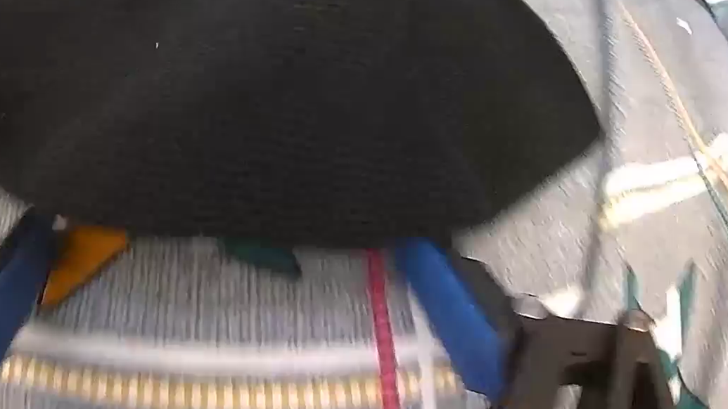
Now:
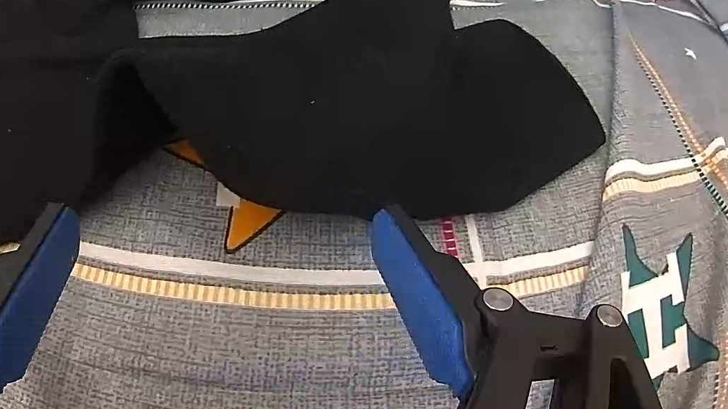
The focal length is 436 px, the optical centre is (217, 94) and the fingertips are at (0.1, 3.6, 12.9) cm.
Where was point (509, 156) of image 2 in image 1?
[475, 157]
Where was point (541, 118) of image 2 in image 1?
[519, 100]
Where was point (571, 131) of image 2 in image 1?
[557, 119]
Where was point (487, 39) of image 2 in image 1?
out of view
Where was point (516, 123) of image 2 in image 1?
[486, 107]
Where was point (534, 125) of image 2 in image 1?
[511, 110]
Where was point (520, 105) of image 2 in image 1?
[492, 81]
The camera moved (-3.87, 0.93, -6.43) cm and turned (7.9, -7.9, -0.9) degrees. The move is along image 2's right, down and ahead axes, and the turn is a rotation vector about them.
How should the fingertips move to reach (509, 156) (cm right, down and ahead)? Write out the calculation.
Match in image 1: (475, 157)
Lens distortion: significant, but it mostly cancels in the depth
Without the rotation = (475, 157) rotated by (-7.9, 7.9, 0.9) degrees = (573, 235)
Disparity in y = 235 − 156 = 79 px
Pixels from centre = 235 − 94 = 141 px
Depth = (focal length × move down − pixels from centre × move ahead) ÷ disparity = (436 × 0.93 − 141 × (-6.43)) ÷ 79 = (405.48 − (-906.63)) ÷ 79 = 1312.11 ÷ 79 = 16.6 cm
Right of the camera ≈ 13.4 cm
Down from the camera ≈ 2.8 cm
Offset = (right, down, depth) − fingertips = (13.4, 2.8, 16.6) − (0.1, 3.6, 12.9) = (13.3, -0.8, 3.7) cm
Between the fingers? no
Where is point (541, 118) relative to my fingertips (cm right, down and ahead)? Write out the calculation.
Match in image 1: (519, 100)
Lens distortion: too large to triangulate
Depth by eye ≈ 17.5 cm
Right of the camera ≈ 16.3 cm
Down from the camera ≈ 1.2 cm
Offset = (right, down, depth) − fingertips = (16.3, 1.2, 17.5) − (0.1, 3.6, 12.9) = (16.2, -2.4, 4.6) cm
Between the fingers? no
